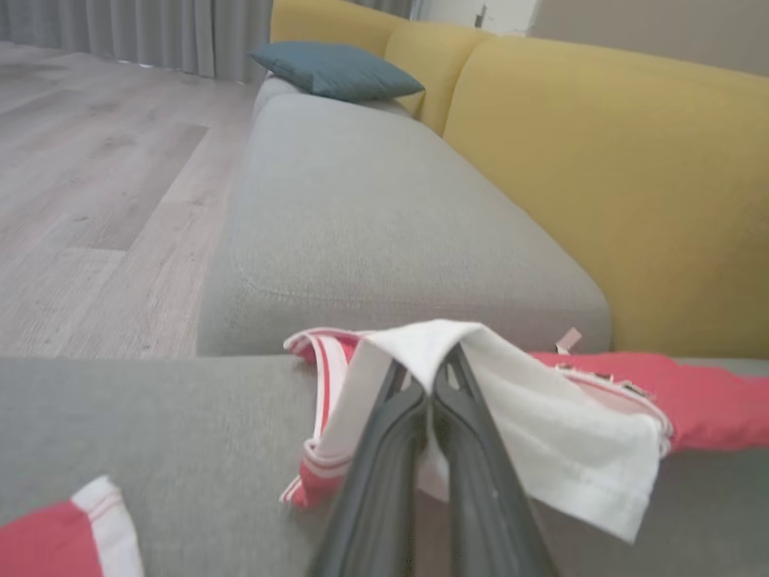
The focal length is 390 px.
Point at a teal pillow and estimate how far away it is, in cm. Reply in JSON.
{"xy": [336, 71], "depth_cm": 128.7}
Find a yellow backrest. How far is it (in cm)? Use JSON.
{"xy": [658, 192], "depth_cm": 57.8}
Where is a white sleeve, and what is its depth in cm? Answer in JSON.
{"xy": [555, 432], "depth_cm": 12.3}
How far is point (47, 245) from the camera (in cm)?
87.1
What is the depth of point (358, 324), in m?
0.432
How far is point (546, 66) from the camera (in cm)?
87.9
